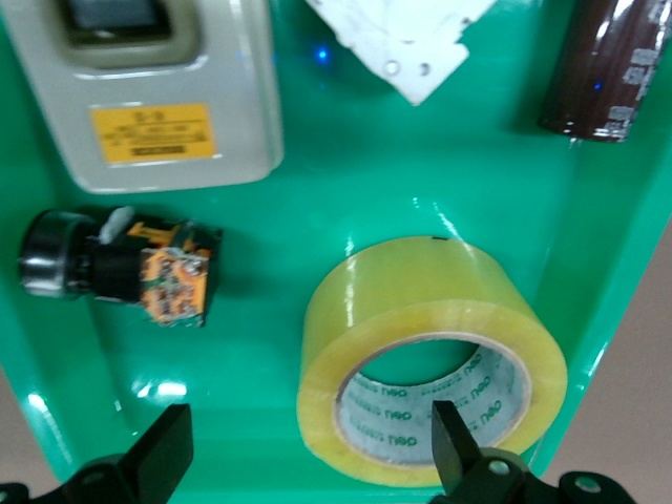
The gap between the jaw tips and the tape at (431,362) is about 8.3 centimetres.
